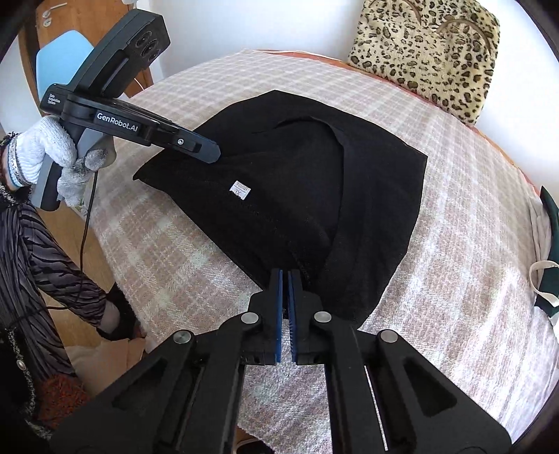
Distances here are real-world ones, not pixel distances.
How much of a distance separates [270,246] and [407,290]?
0.12 metres

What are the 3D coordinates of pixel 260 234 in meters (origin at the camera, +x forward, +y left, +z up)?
(0.157, 0.015, -0.010)

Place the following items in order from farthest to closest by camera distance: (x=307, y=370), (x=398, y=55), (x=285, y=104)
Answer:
1. (x=398, y=55)
2. (x=285, y=104)
3. (x=307, y=370)

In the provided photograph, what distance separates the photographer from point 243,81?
1.111 ft

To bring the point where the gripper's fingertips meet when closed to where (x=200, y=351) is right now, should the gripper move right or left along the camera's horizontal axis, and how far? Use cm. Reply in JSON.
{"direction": "left", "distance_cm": 3.0}

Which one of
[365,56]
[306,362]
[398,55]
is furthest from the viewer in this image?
[365,56]

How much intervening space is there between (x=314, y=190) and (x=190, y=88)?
356mm

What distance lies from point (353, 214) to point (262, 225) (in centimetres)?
7.1

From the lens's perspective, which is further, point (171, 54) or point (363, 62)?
point (171, 54)

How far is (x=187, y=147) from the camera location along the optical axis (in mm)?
164

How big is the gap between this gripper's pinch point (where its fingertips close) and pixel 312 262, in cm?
2.6

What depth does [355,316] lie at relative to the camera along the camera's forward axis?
4.94 inches

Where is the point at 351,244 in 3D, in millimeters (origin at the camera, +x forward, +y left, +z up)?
(149, -50, -17)

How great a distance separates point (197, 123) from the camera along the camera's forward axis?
0.26 m

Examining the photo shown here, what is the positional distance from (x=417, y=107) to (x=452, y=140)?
100 mm

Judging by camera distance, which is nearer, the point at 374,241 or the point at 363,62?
the point at 374,241

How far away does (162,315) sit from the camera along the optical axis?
133 millimetres

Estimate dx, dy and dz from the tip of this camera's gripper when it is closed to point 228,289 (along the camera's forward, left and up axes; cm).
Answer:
(1.9, 4.0, -1.3)

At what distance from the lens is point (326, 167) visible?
0.19 m

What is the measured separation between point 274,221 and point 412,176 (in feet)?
0.50

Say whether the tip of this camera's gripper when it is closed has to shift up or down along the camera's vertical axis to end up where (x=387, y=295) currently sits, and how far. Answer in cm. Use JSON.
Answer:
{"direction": "down", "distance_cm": 2.1}

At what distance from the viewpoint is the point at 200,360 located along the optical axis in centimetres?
6.3

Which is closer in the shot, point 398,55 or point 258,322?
point 258,322

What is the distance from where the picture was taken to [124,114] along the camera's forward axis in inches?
4.49

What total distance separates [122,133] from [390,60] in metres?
0.55

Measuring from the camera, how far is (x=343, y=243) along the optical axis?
0.15 meters

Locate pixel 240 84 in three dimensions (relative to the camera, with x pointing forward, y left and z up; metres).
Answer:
(0.328, 0.073, 0.247)
